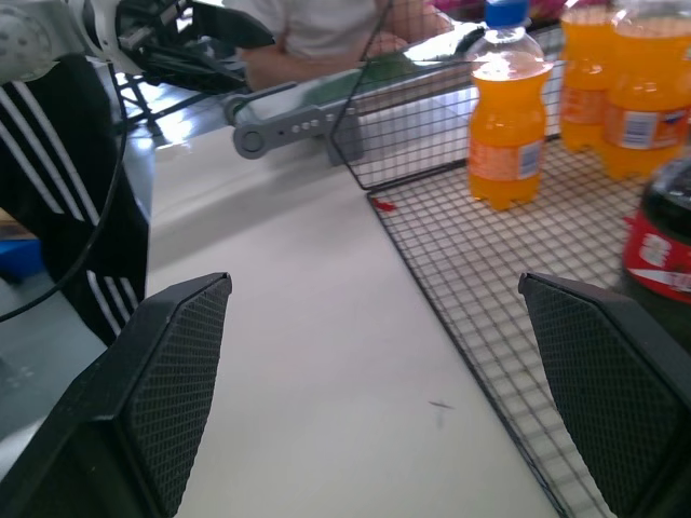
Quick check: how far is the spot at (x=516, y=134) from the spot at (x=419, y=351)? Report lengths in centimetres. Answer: 18.4 centimetres
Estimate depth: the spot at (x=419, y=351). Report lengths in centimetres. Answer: 28.2 centimetres
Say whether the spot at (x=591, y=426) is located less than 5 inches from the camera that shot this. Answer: yes
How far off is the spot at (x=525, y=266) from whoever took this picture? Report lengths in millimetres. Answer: 323 millimetres
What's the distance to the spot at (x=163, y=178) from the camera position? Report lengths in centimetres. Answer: 55.6 centimetres
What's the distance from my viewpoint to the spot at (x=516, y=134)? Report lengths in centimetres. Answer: 32.8 centimetres
